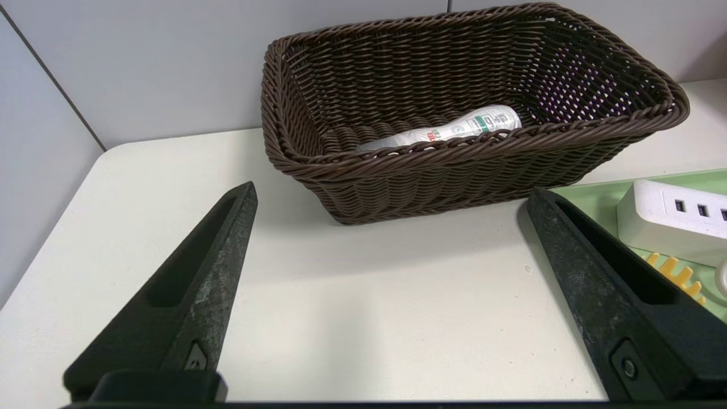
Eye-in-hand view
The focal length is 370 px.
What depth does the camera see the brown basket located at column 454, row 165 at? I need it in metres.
0.246 metres

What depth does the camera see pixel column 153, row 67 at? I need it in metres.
0.369 metres

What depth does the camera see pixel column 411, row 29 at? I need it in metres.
0.355 metres

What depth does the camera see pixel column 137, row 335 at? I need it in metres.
0.063 metres

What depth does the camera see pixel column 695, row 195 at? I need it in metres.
0.273 metres

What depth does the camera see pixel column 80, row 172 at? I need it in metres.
0.391 metres

